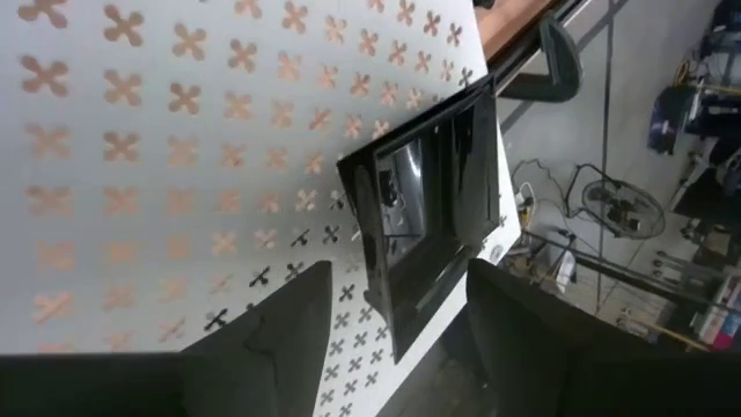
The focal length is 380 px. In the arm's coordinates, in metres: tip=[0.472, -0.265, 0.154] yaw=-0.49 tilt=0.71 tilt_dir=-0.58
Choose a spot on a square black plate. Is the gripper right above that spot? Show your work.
Square black plate: pixel (434, 198)
Spot straight below the gripper: (353, 245)
Gap right in the image ≈ 0.026 m
Gap up in the image ≈ 0.014 m
Image right, in the arm's axes = (cos(yaw), sin(yaw)) = (cos(-0.49), sin(-0.49)) = (0.882, -0.471)
Image up, in the arm's axes = (-sin(yaw), cos(yaw)) = (0.471, 0.882)
Move = gap right · image right + gap up · image up = 0.026 · (0.882, -0.471) + 0.014 · (0.471, 0.882) = (0.030, 0.000) m
Goal = tip + move = (0.472, -0.265) + (0.030, 0.000) = (0.502, -0.265) m
Distance to move = √(0.030² + 0.000²) = 0.030 m
Lined up (within 0.02 m)? 0.030 ≥ 0.02, so no
